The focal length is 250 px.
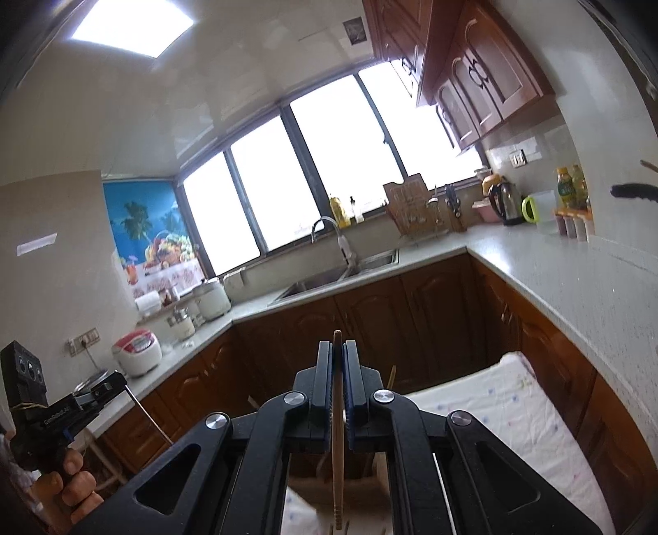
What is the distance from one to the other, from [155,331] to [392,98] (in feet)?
7.896

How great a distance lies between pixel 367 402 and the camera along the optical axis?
2.86 inches

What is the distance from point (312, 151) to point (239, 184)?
2.366ft

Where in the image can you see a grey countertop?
(568, 284)

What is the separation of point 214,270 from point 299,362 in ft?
4.689

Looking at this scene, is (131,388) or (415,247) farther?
(415,247)

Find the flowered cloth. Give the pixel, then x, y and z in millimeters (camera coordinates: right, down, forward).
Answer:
[517, 415], at (311, 227, 300)

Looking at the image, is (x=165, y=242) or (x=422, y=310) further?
(x=165, y=242)

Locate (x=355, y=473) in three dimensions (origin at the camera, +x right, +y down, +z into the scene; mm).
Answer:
(26, 242, 253)

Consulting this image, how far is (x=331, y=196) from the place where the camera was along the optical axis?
1.729 meters

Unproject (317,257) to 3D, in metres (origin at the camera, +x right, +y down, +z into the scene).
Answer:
(-0.122, -0.180, 1.871)

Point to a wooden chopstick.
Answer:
[337,464]

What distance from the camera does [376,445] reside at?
0.061 meters

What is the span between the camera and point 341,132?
5.634ft

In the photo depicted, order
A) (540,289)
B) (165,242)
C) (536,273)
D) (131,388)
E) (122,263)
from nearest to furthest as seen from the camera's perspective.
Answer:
1. (540,289)
2. (536,273)
3. (131,388)
4. (122,263)
5. (165,242)

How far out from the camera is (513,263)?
0.648 metres

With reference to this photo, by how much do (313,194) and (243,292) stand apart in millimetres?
1003

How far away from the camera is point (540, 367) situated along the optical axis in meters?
0.468

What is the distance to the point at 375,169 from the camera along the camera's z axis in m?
1.747

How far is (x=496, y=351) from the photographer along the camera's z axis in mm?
965
